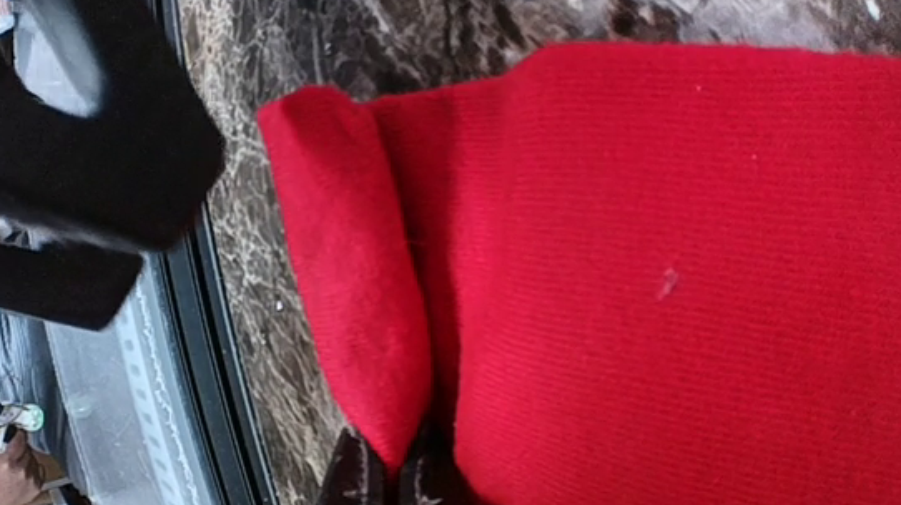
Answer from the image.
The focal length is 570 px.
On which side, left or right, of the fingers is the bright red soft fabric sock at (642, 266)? Right.
